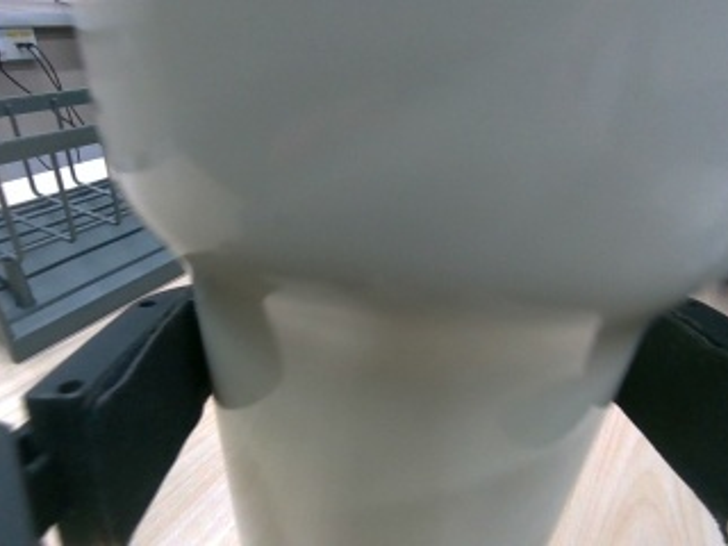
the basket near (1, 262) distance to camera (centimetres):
24.4
